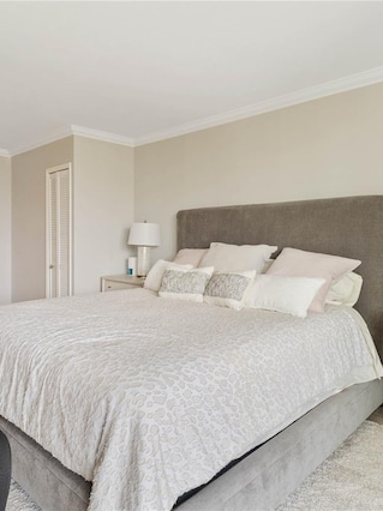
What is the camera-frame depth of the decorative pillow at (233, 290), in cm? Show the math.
Edge pixels: (206, 284), (252, 284)
Actual size across the view ≈ 31.8 cm
Apparent size = 252 - 206 = 46 px
Focal length ≈ 370 px
Depth = focal length · actual size / apparent size = 370 · 31.8 / 46 = 255.8 cm
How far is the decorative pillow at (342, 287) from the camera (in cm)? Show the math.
Edge pixels: (327, 292), (360, 292)
Actual size across the view ≈ 23.0 cm
Apparent size = 360 - 327 = 33 px
Depth = focal length · actual size / apparent size = 370 · 23.0 / 33 = 257.9 cm
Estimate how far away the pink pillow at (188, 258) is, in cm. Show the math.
Edge pixels: (172, 260), (208, 250)
Actual size across the view ≈ 34.1 cm
Apparent size = √((208 - 172)² + (260 - 250)²) = 37 px
Depth = focal length · actual size / apparent size = 370 · 34.1 / 37 = 341.0 cm
